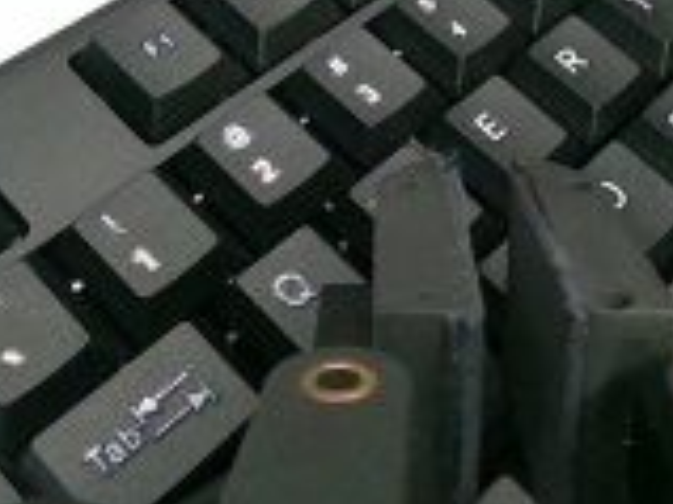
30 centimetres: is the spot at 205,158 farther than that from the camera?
Nope

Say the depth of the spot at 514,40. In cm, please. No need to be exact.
14 centimetres

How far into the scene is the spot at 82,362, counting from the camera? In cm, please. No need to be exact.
11 centimetres

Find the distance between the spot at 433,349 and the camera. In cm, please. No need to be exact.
8 centimetres

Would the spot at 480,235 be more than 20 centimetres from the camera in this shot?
Nope

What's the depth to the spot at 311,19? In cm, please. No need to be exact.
14 centimetres

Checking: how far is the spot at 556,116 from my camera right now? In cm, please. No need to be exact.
14 centimetres

